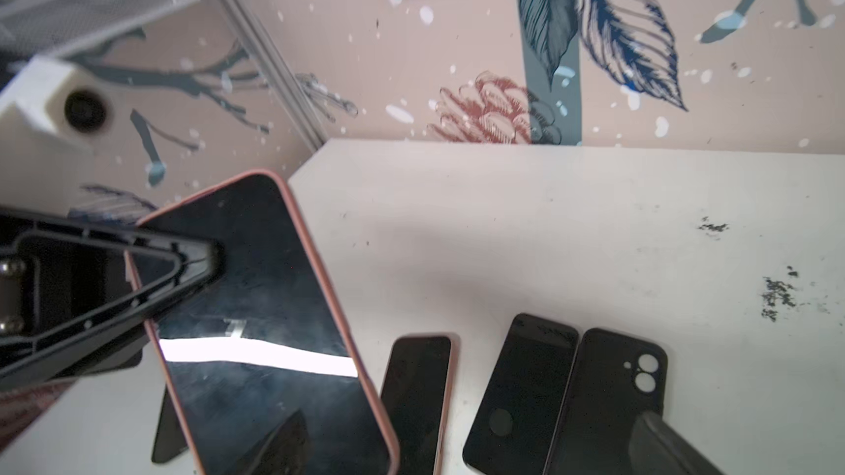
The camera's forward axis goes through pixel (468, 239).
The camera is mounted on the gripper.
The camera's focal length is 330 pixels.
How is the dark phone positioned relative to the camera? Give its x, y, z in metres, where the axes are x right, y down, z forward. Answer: [0.047, 0.139, 0.309]
